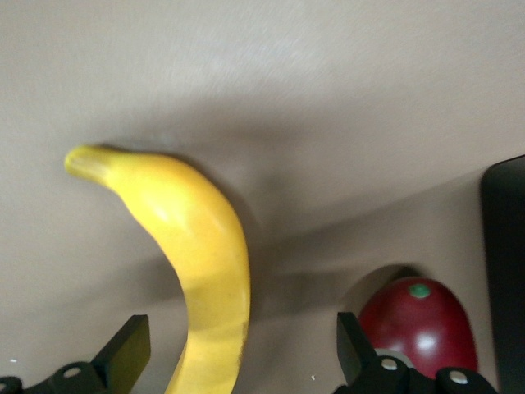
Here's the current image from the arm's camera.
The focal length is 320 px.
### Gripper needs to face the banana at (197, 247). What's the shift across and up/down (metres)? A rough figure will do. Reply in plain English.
That's 0.02 metres left and 0.04 metres up.

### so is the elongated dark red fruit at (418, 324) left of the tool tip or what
No.

